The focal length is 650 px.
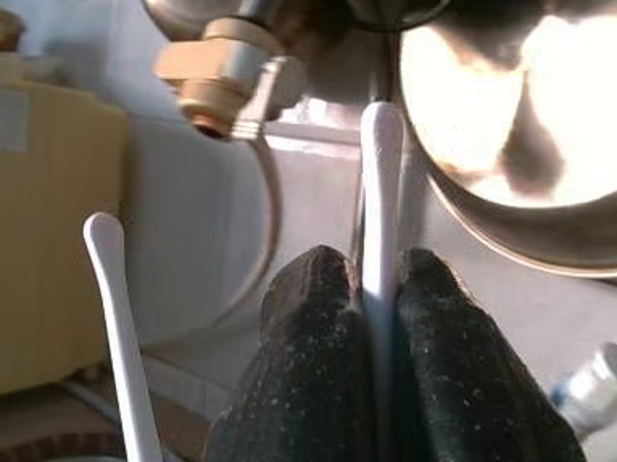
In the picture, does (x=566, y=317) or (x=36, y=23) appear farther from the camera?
(x=36, y=23)

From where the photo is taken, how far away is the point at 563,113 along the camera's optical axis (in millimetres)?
343

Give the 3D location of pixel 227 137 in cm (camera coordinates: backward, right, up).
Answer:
(-32.9, -4.0, 4.7)

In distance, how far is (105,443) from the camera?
55.4 cm

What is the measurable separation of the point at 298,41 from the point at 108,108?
0.781 feet

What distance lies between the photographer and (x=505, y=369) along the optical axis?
6.6cm

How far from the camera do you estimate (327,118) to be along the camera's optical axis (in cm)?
53.0

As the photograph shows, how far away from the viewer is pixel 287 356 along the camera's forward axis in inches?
2.59

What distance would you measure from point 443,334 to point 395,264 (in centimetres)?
1.9

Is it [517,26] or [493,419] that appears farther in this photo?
[517,26]

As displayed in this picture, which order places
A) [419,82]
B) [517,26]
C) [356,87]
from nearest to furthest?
[517,26] < [419,82] < [356,87]

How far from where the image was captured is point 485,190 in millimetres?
383

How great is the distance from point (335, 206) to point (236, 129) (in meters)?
0.22

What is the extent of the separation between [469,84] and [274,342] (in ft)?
1.14

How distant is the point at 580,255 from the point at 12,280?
45.2 cm

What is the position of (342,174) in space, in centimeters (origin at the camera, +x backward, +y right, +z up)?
(-52.3, 2.8, 4.6)

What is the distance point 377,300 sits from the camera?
8.1 centimetres

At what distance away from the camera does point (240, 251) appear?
58.8 cm

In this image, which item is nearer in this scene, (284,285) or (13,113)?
(284,285)

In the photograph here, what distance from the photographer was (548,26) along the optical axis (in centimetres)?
34.6

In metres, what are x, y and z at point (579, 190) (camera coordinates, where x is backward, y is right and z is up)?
(-0.338, 0.142, 0.021)

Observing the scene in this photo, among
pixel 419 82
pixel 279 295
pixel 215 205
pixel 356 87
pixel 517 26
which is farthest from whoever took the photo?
pixel 215 205

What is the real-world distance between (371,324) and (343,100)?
1.500 feet
